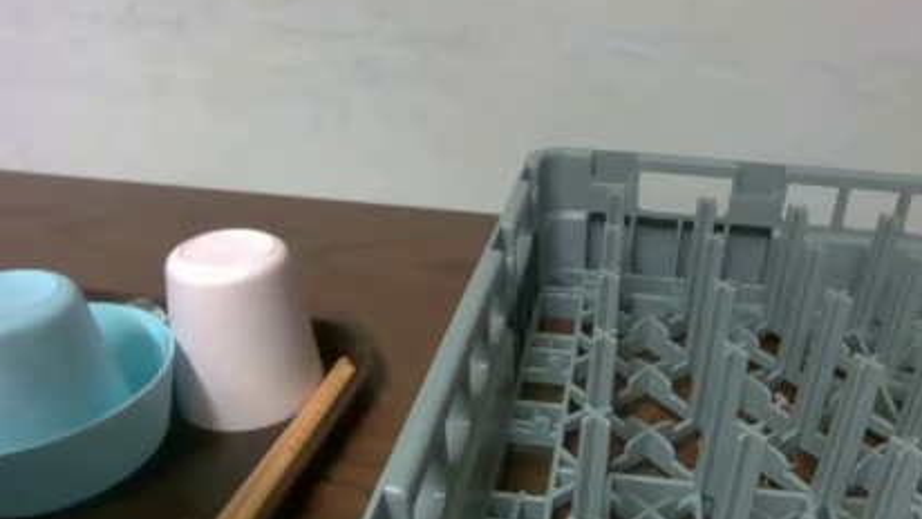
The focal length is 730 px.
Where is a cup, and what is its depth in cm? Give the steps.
Pixel: (249, 363)
Endpoints: (234, 228), (252, 429)
Size in pixels = sqrt((252 - 234)^2 + (429 - 228)^2) = 202 px
Real size: about 9.9 cm
Distance = focal length * real size / size in pixels = 730 * 9.9 / 202 = 35.8 cm
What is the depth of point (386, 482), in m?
0.199
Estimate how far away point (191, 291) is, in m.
0.327
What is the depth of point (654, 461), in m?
0.344
